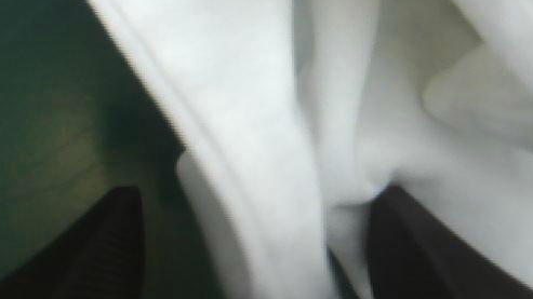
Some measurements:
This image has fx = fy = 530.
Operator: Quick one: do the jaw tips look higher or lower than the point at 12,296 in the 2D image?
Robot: In the 2D image, the jaw tips appear higher than the point at 12,296.
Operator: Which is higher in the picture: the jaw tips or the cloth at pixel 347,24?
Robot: In the picture, the cloth at pixel 347,24 appears higher than the jaw tips.
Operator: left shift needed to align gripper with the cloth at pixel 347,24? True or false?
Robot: False
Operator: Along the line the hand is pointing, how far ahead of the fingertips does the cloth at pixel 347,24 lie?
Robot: Roughly 0.7 inches ahead of the tips.
